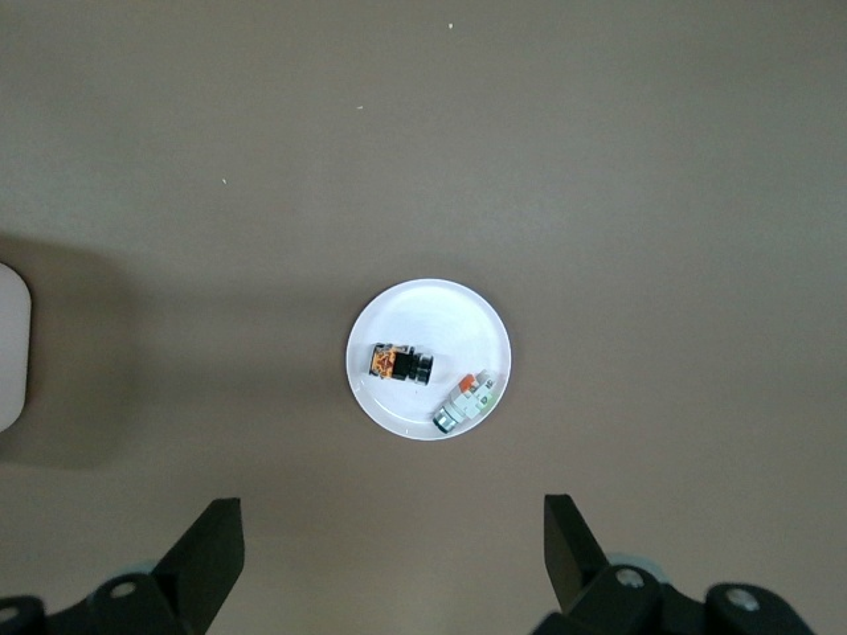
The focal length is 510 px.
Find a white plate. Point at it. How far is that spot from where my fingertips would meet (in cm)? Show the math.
Where the fingertips would meet: pixel (392, 506), depth ≈ 16.4 cm
White plate: pixel (437, 316), depth ≈ 57.9 cm
Ahead = object depth − fingertip depth = 57.9 − 16.4 = 41.5 cm
Right of the fingertips ≈ 2.3 cm
Down from the fingertips ≈ -6.3 cm
Straight-line distance = √(ahead² + right² + down²) = √(41.5² + 2.3² + (-6.3)²) = 42.0 cm
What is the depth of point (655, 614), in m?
0.095
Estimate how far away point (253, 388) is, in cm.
58.8
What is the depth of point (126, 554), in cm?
60.9
